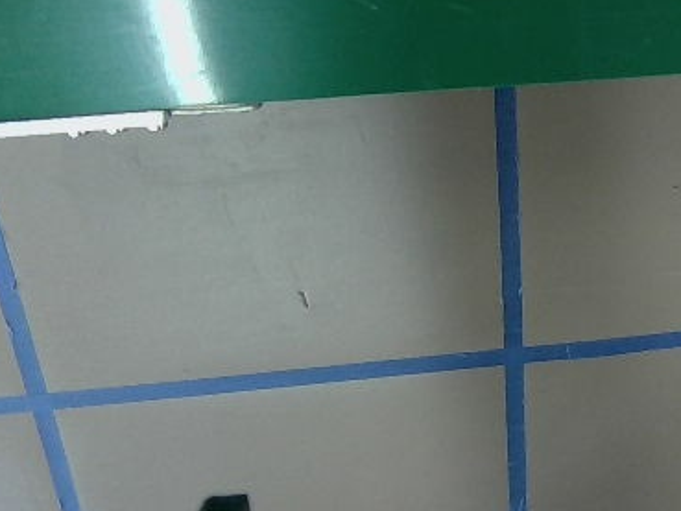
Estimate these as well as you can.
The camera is 37.6 centimetres above the work surface.
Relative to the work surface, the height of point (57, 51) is 7.2 centimetres.
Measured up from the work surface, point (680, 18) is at 7.4 centimetres.
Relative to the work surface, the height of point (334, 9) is 7.3 centimetres.
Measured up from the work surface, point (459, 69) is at 7.4 centimetres.
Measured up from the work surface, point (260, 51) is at 7.3 centimetres.
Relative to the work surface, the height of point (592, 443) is 0.0 centimetres.
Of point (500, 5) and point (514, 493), point (500, 5) is higher.
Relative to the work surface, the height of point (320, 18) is 7.3 centimetres.
